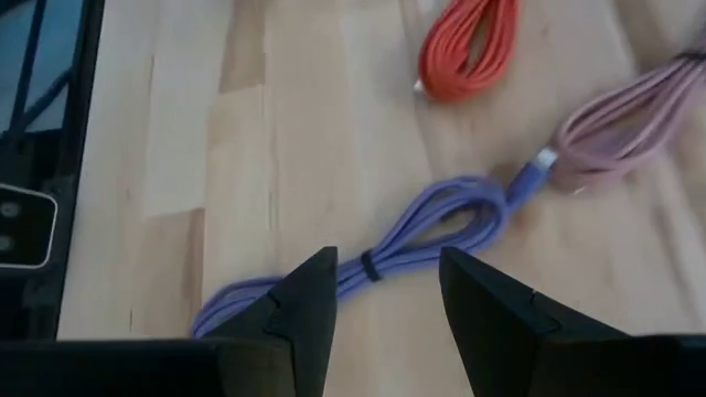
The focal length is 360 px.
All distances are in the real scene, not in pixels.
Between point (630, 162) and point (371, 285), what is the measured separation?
11.6cm

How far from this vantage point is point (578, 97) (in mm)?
160

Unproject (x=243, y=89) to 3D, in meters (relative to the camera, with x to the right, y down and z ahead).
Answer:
(-0.069, -0.065, 0.212)

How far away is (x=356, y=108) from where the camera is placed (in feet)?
0.616

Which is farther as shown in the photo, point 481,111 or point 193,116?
point 193,116

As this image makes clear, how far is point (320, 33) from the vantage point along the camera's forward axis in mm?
208

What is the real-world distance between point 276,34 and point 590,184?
0.615 feet

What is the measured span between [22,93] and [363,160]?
27.4 centimetres

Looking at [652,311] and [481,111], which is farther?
[481,111]

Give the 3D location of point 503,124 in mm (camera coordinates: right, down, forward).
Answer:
(67, -35, 165)

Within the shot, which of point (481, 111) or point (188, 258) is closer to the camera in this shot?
point (481, 111)

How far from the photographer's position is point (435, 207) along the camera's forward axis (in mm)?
154

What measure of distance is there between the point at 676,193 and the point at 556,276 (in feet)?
0.187

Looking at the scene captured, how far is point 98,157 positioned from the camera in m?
0.228

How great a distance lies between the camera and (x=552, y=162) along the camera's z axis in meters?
0.146

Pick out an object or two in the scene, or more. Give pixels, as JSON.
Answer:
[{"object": "purple cable", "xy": [429, 225]}]

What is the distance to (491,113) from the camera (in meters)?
0.168

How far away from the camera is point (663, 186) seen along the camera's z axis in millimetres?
142
